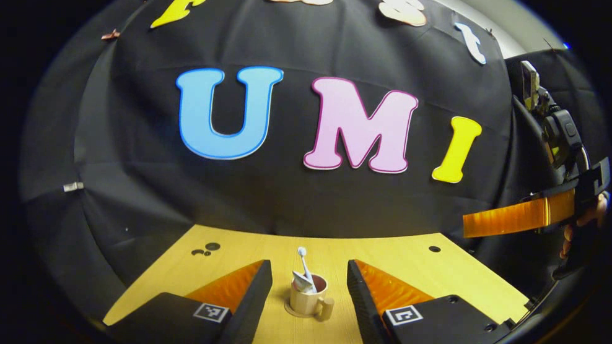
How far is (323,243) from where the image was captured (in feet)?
2.324

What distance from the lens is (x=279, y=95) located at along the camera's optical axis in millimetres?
539

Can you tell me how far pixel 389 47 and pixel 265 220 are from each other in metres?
0.835

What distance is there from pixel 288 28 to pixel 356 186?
0.649 m

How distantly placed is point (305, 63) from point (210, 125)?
14.02 inches

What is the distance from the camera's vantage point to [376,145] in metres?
0.611

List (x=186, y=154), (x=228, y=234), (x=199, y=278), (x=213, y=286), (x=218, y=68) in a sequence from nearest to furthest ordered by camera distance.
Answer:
1. (x=213, y=286)
2. (x=199, y=278)
3. (x=218, y=68)
4. (x=186, y=154)
5. (x=228, y=234)

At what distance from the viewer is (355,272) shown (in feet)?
0.395

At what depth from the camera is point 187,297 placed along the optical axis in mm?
70

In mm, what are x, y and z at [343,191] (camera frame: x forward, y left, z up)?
(672, -129, -76)

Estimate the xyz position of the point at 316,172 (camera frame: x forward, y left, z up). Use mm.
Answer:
(640, -35, -1)

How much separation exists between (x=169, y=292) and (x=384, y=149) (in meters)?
0.811

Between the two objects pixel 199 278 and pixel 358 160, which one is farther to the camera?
pixel 358 160

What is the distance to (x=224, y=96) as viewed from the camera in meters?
0.519

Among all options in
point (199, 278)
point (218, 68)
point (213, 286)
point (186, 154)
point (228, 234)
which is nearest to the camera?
point (213, 286)

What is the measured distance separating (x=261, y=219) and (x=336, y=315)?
47.9 cm

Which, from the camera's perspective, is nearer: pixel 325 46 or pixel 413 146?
pixel 325 46

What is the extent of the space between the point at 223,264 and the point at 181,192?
1.079 ft

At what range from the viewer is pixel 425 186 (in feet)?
2.226

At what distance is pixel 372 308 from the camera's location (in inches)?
2.95

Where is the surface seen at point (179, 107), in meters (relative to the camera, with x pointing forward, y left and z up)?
(0.508, 0.404, 0.232)

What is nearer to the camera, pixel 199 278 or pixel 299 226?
pixel 199 278

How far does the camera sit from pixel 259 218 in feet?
2.361
